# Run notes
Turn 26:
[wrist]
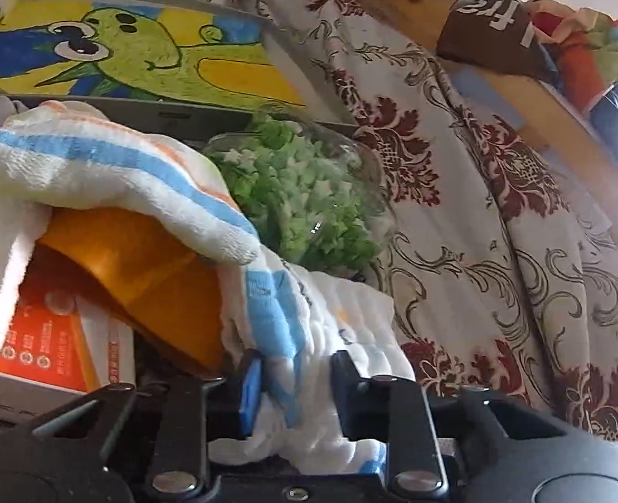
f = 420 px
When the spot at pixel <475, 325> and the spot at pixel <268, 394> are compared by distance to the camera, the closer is the spot at pixel <268, 394>.
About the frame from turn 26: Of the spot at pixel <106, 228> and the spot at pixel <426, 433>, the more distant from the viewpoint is the spot at pixel <106, 228>.
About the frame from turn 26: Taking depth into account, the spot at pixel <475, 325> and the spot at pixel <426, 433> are 28.8 cm apart.
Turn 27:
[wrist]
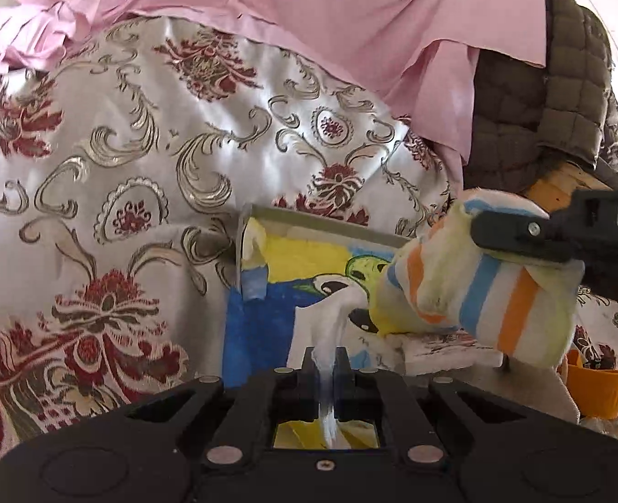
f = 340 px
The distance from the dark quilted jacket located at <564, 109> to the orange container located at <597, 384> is 57.1 cm.
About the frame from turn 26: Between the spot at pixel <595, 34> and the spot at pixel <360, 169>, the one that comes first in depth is the spot at pixel <360, 169>.
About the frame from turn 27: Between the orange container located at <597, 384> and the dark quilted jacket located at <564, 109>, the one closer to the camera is the orange container.
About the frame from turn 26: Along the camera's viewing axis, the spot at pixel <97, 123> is 13.8 cm out.
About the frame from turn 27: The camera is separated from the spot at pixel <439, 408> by 8.0 cm.
